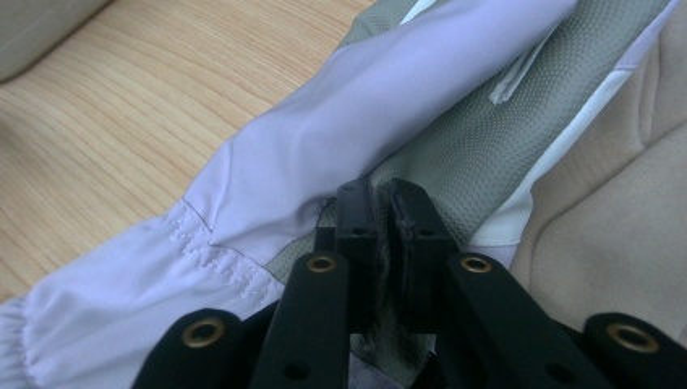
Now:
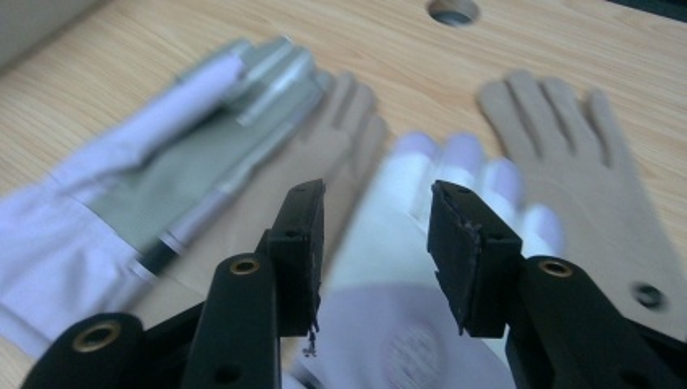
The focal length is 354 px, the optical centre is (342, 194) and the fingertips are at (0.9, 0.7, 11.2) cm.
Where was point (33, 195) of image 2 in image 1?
[152, 236]
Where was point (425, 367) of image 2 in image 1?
out of view
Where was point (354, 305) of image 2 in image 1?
out of view
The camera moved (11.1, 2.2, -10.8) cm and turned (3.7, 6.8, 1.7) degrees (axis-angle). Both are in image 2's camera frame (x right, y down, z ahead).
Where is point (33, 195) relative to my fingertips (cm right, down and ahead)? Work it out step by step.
In image 1: (152, 236)
Lens distortion: small
With the camera's turn undone = (152, 236) rotated by (-3.7, -6.8, -1.7) degrees = (93, 270)
Disparity in y = 270 - 195 = 75 px
Pixels from centre = 270 - 194 = 76 px
Depth = (focal length × move down - pixels from centre × move ahead) / disparity = (354 × 2.2 - 76 × (-10.8)) / 75 = (778.8 - (-820.8)) / 75 = 1599.6 / 75 = 21.3 cm
Right of the camera ≈ -18.9 cm
Down from the camera ≈ 0.1 cm
Offset = (right, down, depth) - fingertips = (-18.9, 0.1, 21.3) - (0.9, 0.7, 11.2) = (-19.8, -0.6, 10.1) cm
If I closed now, would that point be between the fingertips? no
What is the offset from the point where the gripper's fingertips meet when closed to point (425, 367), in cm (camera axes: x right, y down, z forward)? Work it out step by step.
In image 1: out of view, so can't triangulate
Estimated depth ≈ 15.5 cm
Right of the camera = (x - centre x) × depth / focal length = (425 - 342) × 15.5 / 354 = 3.6 cm
Down from the camera = (y - centre y) × depth / focal length = (367 - 194) × 15.5 / 354 = 7.6 cm
Offset = (right, down, depth) - fingertips = (3.6, 7.6, 15.5) - (0.9, 0.7, 11.2) = (2.7, 6.9, 4.3) cm
If I closed now, would that point be between the fingertips? no
